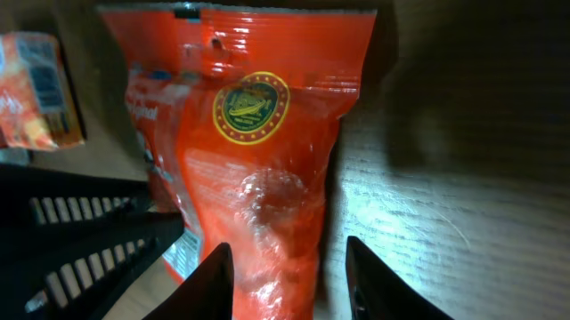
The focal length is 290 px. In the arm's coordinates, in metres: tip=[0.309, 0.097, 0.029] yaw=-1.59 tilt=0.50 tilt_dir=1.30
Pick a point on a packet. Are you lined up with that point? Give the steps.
Packet: at (38, 116)
Spot straight below the gripper: (304, 236)
Offset right in the image ≈ -0.186 m
Offset up in the image ≈ 0.031 m
Image right, in the arm's axes = (cos(yaw), sin(yaw)) = (cos(-1.59), sin(-1.59)) = (-0.019, -1.000)
Image up, in the arm's axes = (-sin(yaw), cos(yaw)) = (1.000, -0.019)
Move = offset right · image right + offset up · image up = -0.186 · (-0.019, -1.000) + 0.031 · (1.000, -0.019) = (0.035, 0.185) m
Target = tip + move = (0.309, 0.097) + (0.035, 0.185) = (0.344, 0.282) m
Length of the move = √(0.035² + 0.185²) = 0.188 m
Lined up (within 0.02 m)? 0.188 ≥ 0.02, so no
